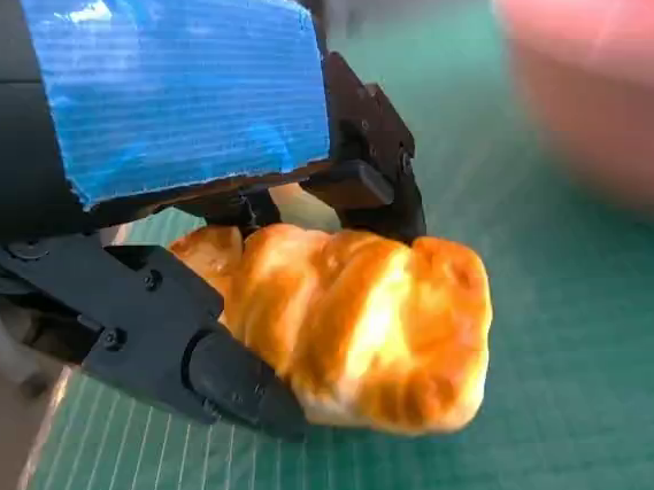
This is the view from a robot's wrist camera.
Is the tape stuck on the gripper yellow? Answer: No, it's blue
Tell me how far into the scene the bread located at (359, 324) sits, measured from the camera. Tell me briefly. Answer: The camera is separated from the bread located at (359, 324) by 4.8 inches.
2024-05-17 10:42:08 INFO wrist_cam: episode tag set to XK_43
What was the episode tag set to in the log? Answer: The episode tag was set to XK_43.
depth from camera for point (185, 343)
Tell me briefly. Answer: Point (185, 343) sits 3.4 inches from the camera.
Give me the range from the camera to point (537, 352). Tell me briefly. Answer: Looking through the camera, point (537, 352) is about 6.8 inches away.
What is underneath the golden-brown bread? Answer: A green surface with a pattern of lines is under the bread.
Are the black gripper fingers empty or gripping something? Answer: Gripping something
